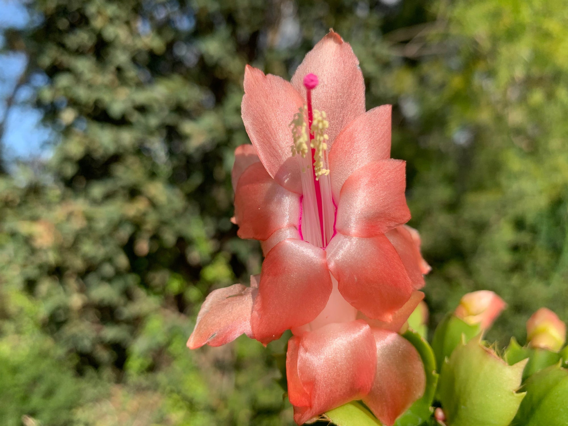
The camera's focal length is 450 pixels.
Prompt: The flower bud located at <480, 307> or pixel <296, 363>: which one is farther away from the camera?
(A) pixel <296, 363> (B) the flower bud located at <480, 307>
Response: B

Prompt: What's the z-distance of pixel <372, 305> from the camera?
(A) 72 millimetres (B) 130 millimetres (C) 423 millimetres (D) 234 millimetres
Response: A

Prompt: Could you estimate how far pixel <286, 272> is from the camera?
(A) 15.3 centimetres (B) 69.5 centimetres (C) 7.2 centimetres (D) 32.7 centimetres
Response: C

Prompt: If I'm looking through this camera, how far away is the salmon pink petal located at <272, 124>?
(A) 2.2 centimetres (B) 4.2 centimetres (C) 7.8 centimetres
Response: C

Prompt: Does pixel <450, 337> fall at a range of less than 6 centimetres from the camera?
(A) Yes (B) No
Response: B

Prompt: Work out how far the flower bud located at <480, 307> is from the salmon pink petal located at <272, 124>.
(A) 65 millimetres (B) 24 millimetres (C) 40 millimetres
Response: A

